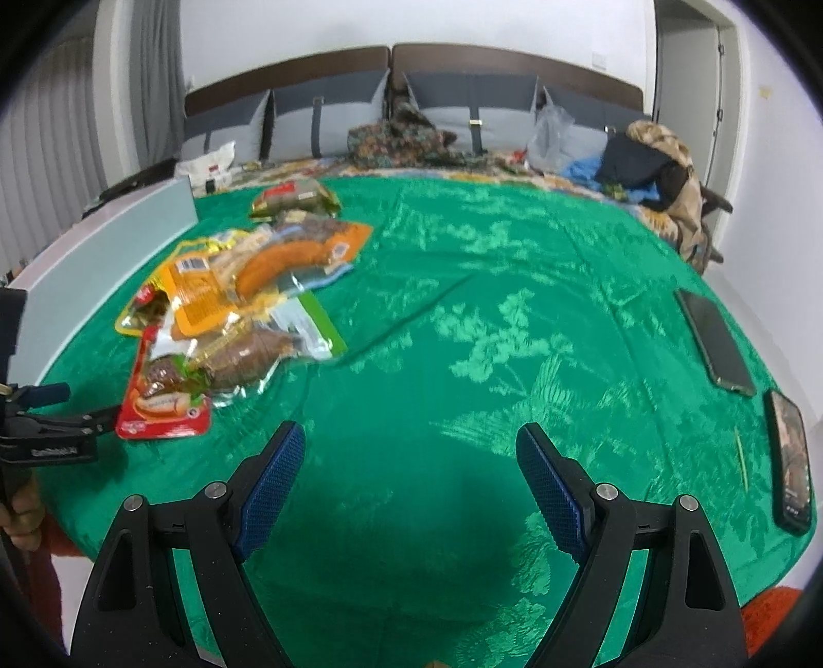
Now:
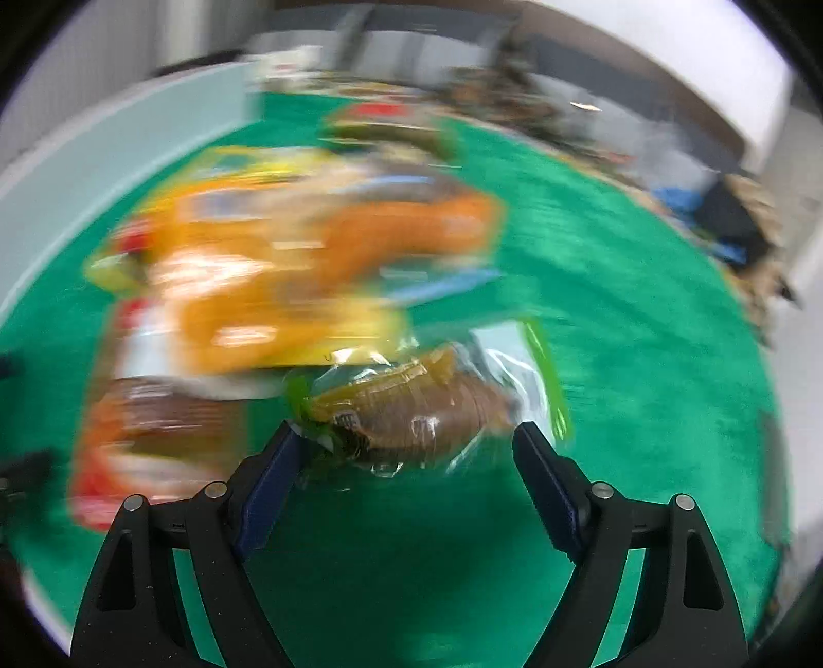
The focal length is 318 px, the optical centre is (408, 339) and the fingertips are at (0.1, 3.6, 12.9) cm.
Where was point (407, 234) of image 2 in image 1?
[288, 257]
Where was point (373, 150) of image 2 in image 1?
[278, 218]
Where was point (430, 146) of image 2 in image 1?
[322, 204]
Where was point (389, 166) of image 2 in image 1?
[285, 225]
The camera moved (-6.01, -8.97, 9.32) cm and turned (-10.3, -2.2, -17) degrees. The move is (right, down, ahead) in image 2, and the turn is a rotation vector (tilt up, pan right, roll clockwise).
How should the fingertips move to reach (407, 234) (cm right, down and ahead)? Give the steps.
In image 1: (288, 257)
Lens distortion: too large to triangulate
Estimated depth ≈ 14.1 cm
Right of the camera ≈ 0.0 cm
Down from the camera ≈ -4.9 cm
Offset = (right, down, depth) - fingertips = (0.0, -4.9, 14.1) - (0.1, 3.6, 12.9) = (-0.1, -8.5, 1.2) cm
Between the fingers? no
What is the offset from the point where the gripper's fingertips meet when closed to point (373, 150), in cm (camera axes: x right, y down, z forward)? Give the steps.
In image 1: (278, 218)
Lens distortion: too large to triangulate
Estimated depth ≈ 23.7 cm
Right of the camera ≈ -3.0 cm
Down from the camera ≈ -16.3 cm
Offset = (right, down, depth) - fingertips = (-3.0, -16.3, 23.7) - (0.1, 3.6, 12.9) = (-3.1, -19.9, 10.8) cm
Between the fingers? no
